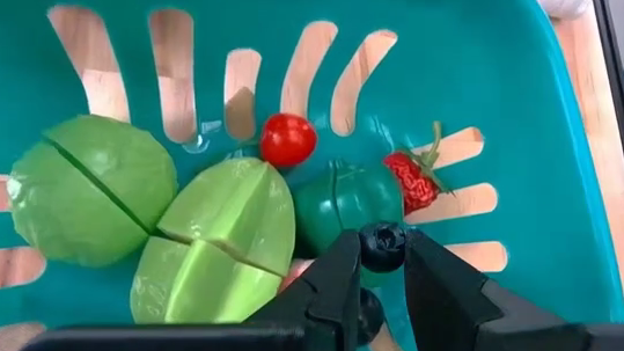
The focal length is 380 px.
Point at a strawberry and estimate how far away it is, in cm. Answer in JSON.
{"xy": [411, 181], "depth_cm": 17.1}
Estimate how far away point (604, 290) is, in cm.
13.3
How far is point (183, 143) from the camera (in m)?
0.17
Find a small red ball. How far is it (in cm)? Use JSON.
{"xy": [288, 138], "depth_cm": 16.6}
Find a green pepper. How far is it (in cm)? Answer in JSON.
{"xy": [342, 204], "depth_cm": 14.9}
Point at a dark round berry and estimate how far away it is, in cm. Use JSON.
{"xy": [383, 242], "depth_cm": 10.3}
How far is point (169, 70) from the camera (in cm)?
14.9
